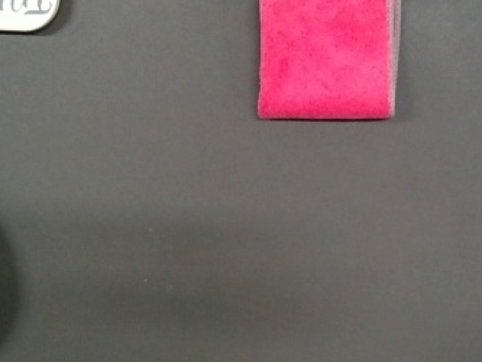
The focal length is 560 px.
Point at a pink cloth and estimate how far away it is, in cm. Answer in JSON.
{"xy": [330, 29], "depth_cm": 48.1}
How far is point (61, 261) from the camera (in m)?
0.559
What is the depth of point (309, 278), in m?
0.541
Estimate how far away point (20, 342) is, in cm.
57.9
